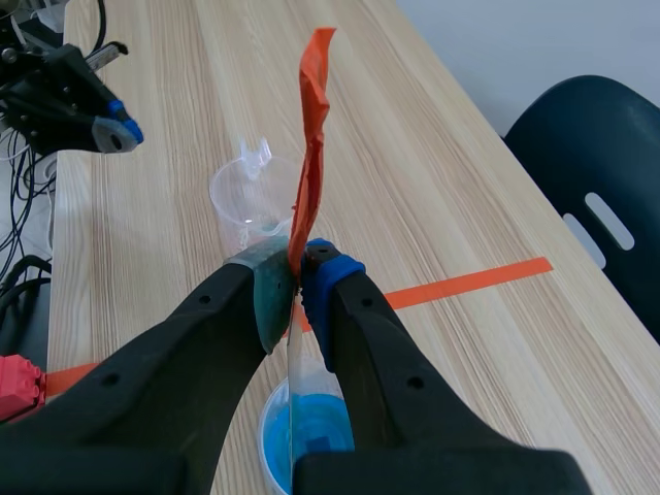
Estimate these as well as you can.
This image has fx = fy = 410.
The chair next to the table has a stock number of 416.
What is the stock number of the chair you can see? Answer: The chair's stock number is 416.
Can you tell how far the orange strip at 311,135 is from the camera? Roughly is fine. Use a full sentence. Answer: The camera sees the orange strip at 311,135 at a depth of 0.09 metres.
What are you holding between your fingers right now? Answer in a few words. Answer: A thin stick with an orange strip
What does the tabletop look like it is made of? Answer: The tabletop looks like it is made of light-coloured wood or a wood-effect laminate.
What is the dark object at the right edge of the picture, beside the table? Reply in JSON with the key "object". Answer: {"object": "chair"}
